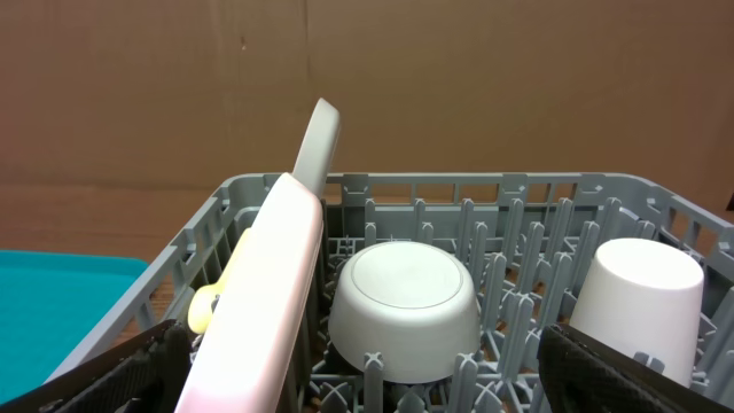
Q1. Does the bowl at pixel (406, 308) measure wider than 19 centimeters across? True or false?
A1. False.

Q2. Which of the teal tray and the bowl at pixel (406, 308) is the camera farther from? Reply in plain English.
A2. The more distant is the teal tray.

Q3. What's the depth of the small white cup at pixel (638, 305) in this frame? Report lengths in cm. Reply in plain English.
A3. It's 22.6 centimeters away.

